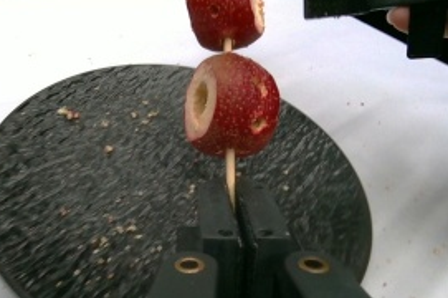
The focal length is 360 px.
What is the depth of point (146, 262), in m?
0.167
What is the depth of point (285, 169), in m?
0.227
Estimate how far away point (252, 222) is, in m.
0.083
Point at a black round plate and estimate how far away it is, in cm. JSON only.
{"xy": [86, 179], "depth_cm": 19.4}
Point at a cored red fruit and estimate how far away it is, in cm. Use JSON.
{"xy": [233, 100], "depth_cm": 9.2}
